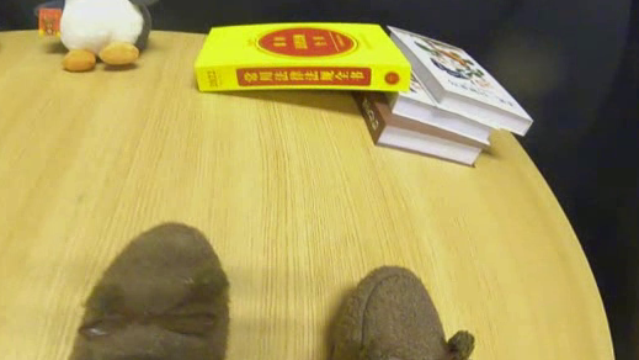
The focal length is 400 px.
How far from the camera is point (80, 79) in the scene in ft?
1.472

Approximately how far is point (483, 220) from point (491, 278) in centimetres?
8.4

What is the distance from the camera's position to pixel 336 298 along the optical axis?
29.0 cm

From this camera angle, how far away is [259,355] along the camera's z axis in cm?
23.9

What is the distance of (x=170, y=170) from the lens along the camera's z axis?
0.350 metres

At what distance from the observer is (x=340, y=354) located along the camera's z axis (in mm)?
218

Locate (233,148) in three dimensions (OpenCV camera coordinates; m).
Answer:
(-0.084, -0.036, 0.396)

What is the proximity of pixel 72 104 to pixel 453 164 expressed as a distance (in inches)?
18.31

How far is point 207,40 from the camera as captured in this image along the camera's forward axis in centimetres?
52.8

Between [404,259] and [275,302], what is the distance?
0.415 ft

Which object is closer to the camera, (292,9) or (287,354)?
(287,354)

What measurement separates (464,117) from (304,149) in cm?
21.2

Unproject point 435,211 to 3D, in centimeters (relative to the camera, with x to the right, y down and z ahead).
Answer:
(12.1, 3.2, 40.4)

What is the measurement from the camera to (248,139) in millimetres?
412

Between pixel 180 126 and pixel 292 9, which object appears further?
pixel 292 9

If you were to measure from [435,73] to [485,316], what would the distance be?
317mm

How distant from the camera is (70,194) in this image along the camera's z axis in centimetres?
29.7

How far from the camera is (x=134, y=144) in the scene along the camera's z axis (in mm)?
367

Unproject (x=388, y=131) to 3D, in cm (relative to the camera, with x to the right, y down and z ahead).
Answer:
(8.2, -6.4, 46.2)

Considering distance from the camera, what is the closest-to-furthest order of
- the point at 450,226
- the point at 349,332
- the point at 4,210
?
the point at 349,332
the point at 4,210
the point at 450,226

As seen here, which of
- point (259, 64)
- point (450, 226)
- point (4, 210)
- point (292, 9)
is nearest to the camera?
point (4, 210)

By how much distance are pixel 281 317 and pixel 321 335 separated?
0.033m

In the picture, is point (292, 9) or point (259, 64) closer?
point (259, 64)
